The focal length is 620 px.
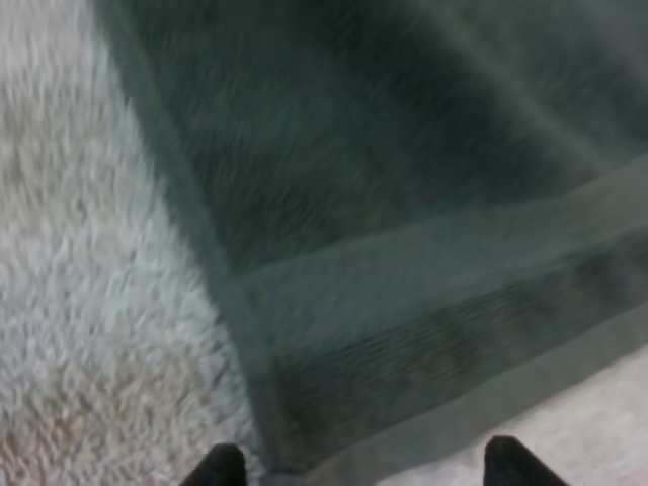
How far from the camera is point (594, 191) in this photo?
8.36 inches

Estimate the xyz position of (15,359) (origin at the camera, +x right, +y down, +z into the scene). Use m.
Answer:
(-0.065, 0.022, 0.127)

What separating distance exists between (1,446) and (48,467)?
11 mm

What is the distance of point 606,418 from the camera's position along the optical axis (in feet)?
0.736

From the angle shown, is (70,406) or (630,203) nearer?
(70,406)

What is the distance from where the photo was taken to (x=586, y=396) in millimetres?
216

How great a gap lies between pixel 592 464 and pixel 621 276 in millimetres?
68

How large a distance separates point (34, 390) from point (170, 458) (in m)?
0.035

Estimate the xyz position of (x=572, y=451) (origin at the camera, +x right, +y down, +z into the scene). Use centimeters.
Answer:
(8.2, 6.8, 21.5)

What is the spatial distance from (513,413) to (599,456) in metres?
0.050

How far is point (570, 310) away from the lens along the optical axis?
210 mm

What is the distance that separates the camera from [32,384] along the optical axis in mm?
129

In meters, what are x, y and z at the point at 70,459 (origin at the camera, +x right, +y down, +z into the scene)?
(-0.058, 0.045, 0.135)

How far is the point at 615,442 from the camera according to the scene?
229mm

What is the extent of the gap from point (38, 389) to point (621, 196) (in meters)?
0.189

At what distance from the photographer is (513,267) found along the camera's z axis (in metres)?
0.193

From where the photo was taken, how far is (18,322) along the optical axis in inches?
4.97

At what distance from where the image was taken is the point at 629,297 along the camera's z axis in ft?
0.729

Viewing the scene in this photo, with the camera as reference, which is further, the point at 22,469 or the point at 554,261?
the point at 554,261

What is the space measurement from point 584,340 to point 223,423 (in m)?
0.131
